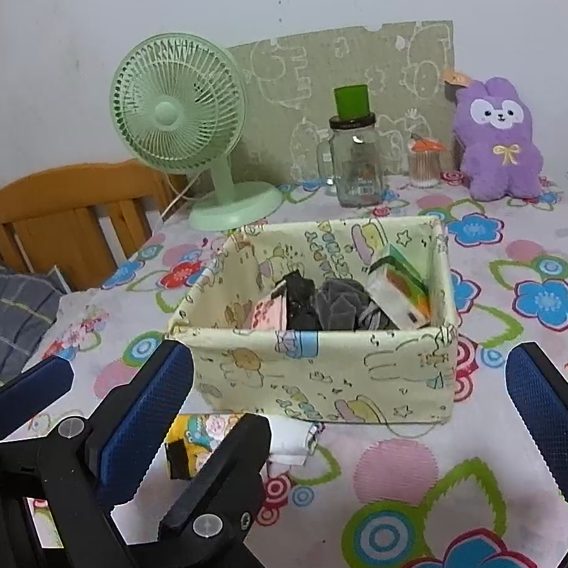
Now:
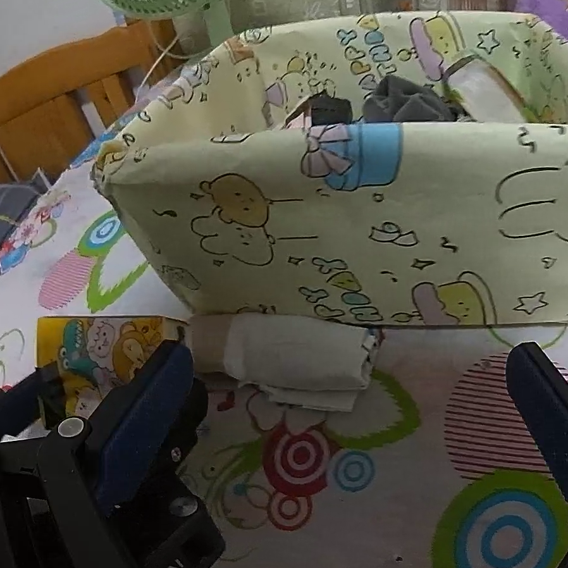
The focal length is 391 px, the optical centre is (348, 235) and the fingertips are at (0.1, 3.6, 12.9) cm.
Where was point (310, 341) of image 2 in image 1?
[281, 428]
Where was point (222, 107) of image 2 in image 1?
[232, 284]
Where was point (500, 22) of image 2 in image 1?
[411, 224]
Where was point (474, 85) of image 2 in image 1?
[379, 286]
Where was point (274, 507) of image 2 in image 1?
[259, 514]
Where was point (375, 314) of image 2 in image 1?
[317, 415]
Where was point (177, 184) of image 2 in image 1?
[215, 348]
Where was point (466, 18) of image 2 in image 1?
[389, 222]
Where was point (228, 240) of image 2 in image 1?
[239, 374]
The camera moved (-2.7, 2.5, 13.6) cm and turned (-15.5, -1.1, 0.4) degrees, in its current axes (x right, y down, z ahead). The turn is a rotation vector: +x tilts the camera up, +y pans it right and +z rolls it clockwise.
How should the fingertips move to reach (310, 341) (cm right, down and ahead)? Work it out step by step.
Match in image 1: (281, 428)
Lens distortion: too large to triangulate
Estimated depth ≈ 15.3 cm
Right of the camera ≈ -1.5 cm
Down from the camera ≈ 4.3 cm
From the fingertips = (right, down, depth) − fingertips = (-1.5, 4.3, 15.3) − (0.1, 3.6, 12.9) = (-1.6, 0.7, 2.4) cm
Between the fingers? no
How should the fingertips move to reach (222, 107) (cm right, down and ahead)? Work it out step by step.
Match in image 1: (232, 284)
Lens distortion: too large to triangulate
Estimated depth ≈ 20.7 cm
Right of the camera ≈ -7.2 cm
Down from the camera ≈ -7.4 cm
From the fingertips = (right, down, depth) − fingertips = (-7.2, -7.4, 20.7) − (0.1, 3.6, 12.9) = (-7.3, -11.0, 7.8) cm
Between the fingers? no
